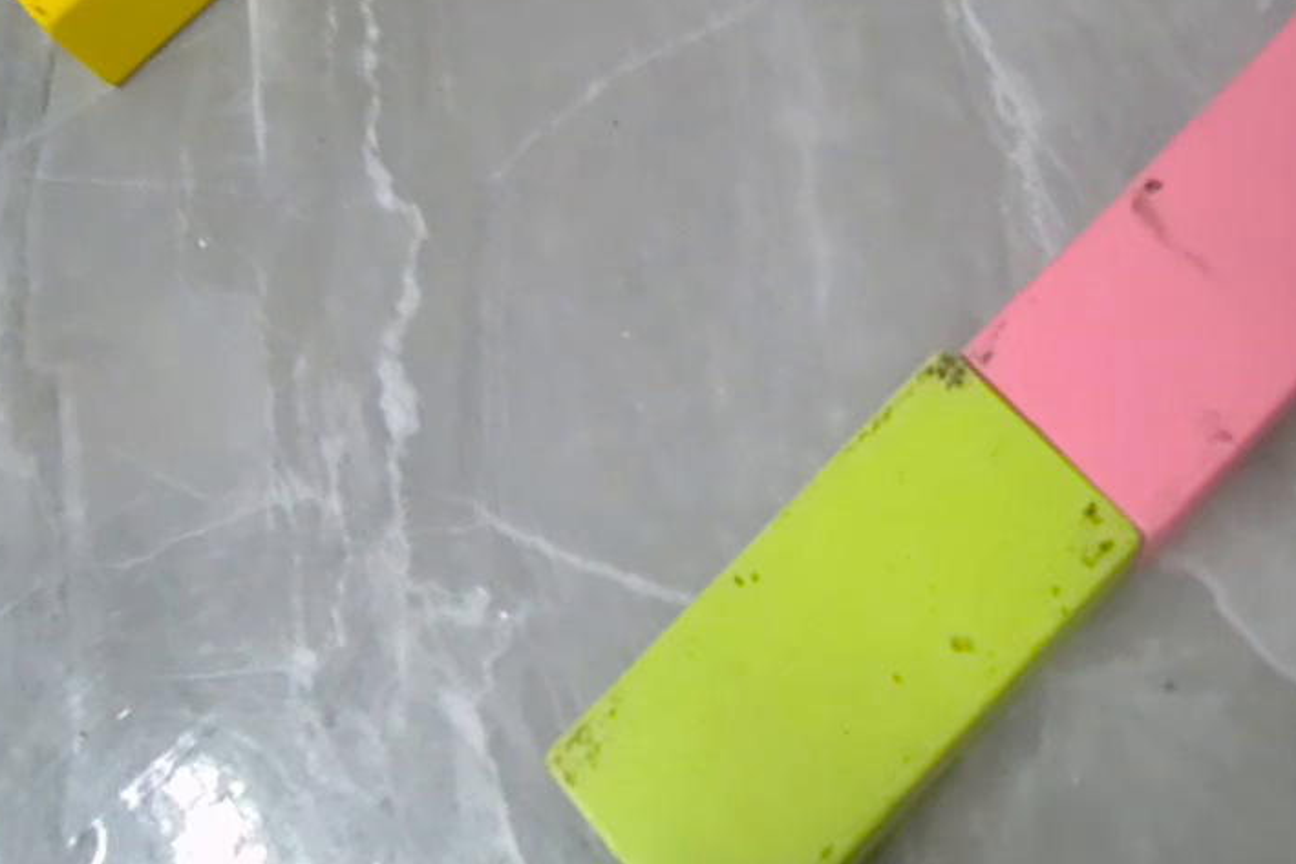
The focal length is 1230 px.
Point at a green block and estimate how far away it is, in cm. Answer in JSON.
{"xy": [843, 669], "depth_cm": 12.9}
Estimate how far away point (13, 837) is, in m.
0.152
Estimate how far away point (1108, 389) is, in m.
0.133
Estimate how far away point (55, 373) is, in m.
0.171
